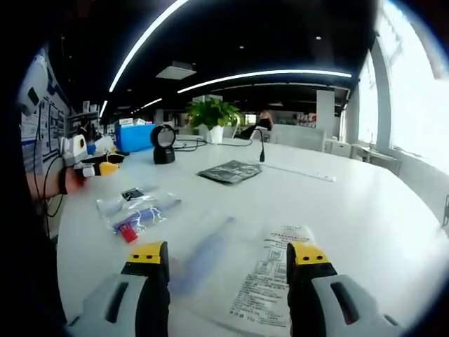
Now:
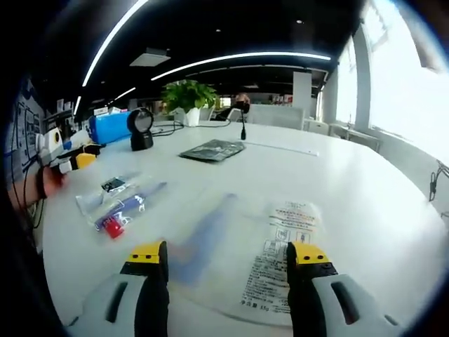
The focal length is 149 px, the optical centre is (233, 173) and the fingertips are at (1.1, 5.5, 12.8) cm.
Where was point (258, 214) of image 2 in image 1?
[253, 237]
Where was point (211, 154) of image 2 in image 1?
[228, 175]
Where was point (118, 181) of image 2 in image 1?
[138, 192]
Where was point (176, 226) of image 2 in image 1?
[181, 241]
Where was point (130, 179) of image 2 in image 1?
[149, 192]
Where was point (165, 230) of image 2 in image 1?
[171, 243]
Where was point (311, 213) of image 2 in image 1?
[306, 235]
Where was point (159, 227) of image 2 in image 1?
[168, 238]
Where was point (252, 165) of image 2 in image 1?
[264, 189]
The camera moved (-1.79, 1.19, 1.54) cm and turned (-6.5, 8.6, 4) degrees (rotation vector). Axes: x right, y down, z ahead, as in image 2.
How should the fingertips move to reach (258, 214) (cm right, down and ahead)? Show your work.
In image 1: (253, 237)
Lens distortion: too large to triangulate
Depth by eye ≈ 16.5 cm
Right of the camera ≈ 2.8 cm
Down from the camera ≈ 4.7 cm
From the fingertips = (right, down, depth) - fingertips = (2.8, 4.7, 16.5) - (1.1, 5.5, 12.8) = (1.7, -0.8, 3.7) cm
Between the fingers? no
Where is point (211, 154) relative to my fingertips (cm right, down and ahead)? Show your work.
In image 1: (228, 175)
Lens distortion: small
Without the rotation = (228, 175) rotated by (6.5, -8.6, -4) degrees = (205, 159)
Disparity in x = 205 - 211 = -6 px, too small to triangulate
Depth by eye ≈ 34.1 cm
Right of the camera = (x - centre x) · depth / focal length = (211 - 233) · 34.1 / 149 = -5.0 cm
Down from the camera = (y - centre y) · depth / focal length = (154 - 173) · 34.1 / 149 = -4.3 cm
From the fingertips = (right, down, depth) - fingertips = (-5.0, -4.3, 34.1) - (1.1, 5.5, 12.8) = (-6.1, -9.8, 21.3) cm
Between the fingers? no
